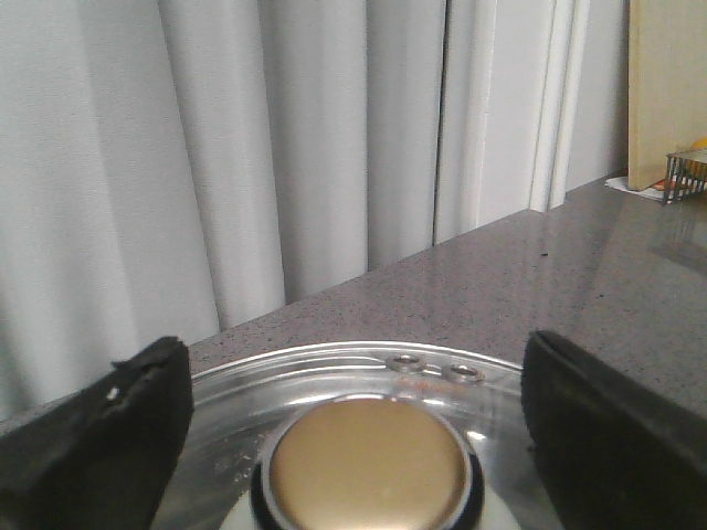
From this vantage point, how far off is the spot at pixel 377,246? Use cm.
Around 64.0 centimeters.
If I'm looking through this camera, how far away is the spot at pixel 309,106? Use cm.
Somewhere near 52.0 centimeters.
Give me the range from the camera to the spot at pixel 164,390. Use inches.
Roughly 3.8 inches from the viewpoint.
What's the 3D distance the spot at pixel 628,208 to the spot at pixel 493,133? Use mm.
My estimate is 259 millimeters.
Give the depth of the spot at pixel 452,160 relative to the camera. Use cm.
Roughly 65.8 centimeters.
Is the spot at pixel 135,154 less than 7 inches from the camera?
no
